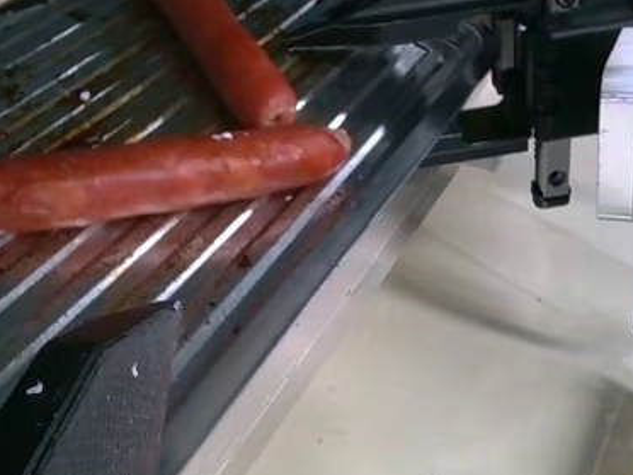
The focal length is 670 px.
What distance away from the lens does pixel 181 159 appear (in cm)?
18.5

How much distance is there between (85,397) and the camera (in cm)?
6.9

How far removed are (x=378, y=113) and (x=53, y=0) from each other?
0.12 metres

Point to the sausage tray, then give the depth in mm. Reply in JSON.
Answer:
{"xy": [62, 271], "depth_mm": 177}

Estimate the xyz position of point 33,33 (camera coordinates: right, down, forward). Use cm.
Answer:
(-9.5, -6.8, 23.3)

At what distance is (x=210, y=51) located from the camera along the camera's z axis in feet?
0.71

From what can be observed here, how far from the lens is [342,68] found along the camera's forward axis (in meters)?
0.23

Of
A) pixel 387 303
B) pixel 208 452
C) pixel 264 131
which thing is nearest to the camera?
pixel 208 452

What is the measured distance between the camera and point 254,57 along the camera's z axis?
0.21 metres

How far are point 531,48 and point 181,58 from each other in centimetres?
11.4

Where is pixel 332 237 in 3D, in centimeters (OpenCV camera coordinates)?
(0.5, 0.0, 19.3)

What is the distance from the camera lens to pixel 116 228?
0.615 ft

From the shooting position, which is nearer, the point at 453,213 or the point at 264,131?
the point at 264,131

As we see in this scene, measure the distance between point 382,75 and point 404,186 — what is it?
43mm

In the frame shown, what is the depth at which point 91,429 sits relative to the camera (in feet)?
0.23

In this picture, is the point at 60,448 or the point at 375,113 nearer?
the point at 60,448

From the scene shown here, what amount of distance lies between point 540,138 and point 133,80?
5.23 inches

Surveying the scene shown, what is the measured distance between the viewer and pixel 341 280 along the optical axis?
19.4 centimetres
